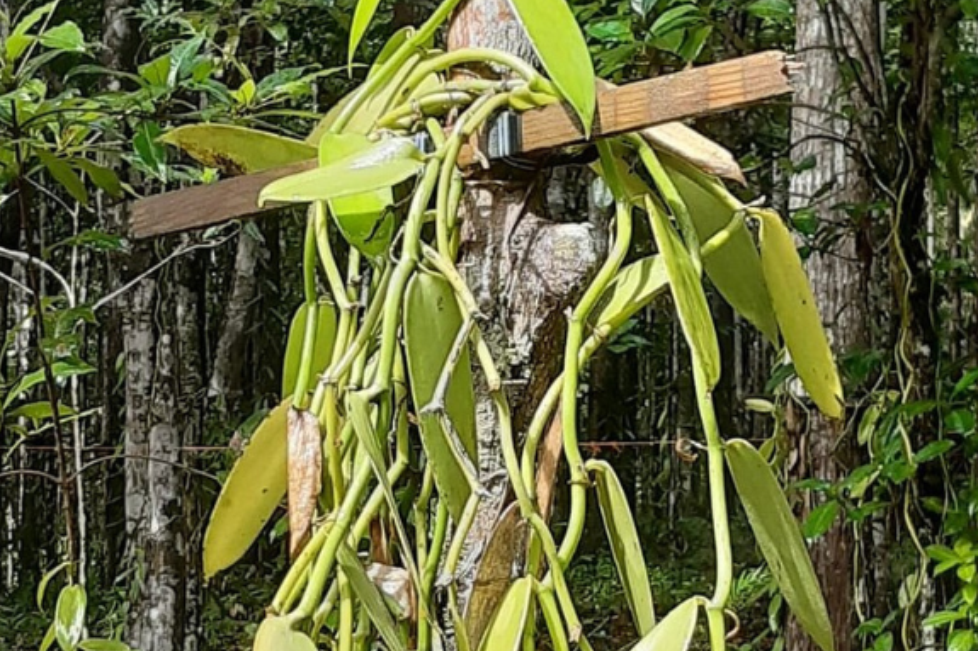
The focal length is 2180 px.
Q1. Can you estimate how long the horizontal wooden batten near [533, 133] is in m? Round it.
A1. 0.5

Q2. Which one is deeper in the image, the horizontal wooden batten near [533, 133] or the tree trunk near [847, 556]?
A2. tree trunk

